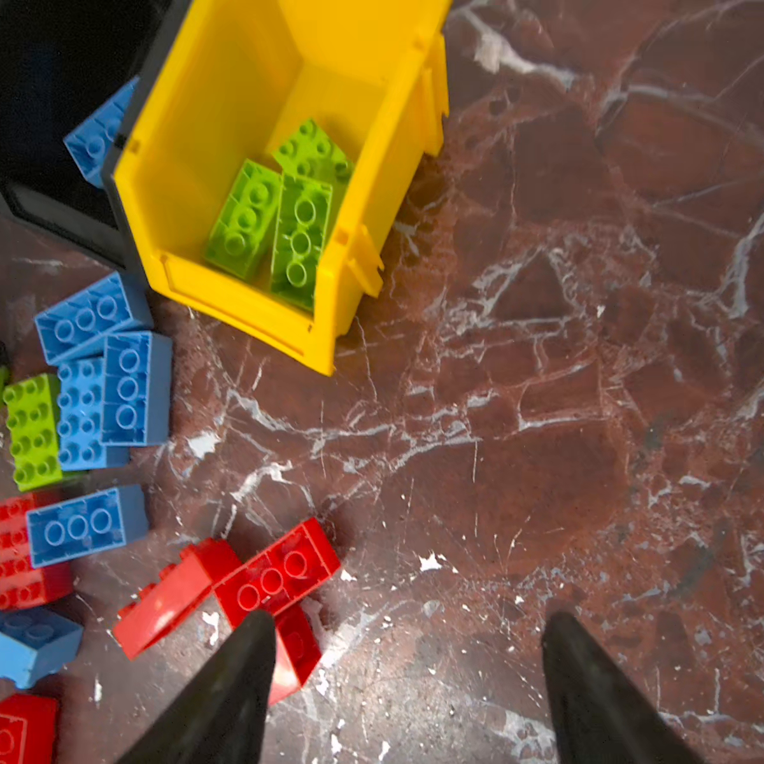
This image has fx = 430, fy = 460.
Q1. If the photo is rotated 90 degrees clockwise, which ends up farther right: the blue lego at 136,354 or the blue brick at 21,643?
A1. The blue lego

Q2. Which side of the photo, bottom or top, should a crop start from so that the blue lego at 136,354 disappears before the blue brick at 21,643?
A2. Top

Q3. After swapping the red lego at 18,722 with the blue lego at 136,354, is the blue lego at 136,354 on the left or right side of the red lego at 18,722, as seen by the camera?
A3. Left

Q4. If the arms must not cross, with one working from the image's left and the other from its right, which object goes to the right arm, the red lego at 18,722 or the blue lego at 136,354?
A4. The blue lego

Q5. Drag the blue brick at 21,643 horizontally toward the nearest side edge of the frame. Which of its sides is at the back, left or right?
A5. Right

